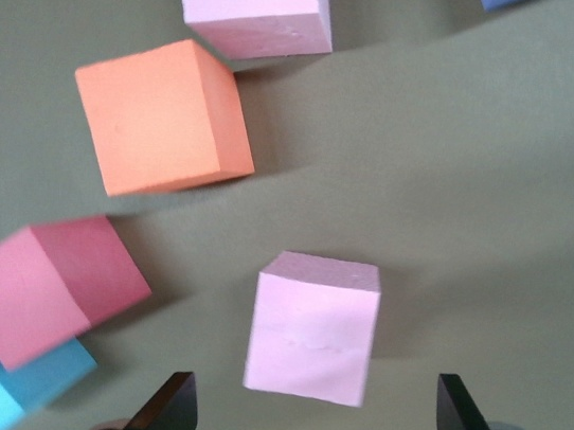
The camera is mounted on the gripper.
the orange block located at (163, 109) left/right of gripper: Left.
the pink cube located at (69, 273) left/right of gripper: Left.
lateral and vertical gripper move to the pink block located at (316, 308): Left 0.3 cm, up 2.5 cm.
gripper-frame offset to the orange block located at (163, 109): Left 7.4 cm, up 12.2 cm, forward 4.0 cm.
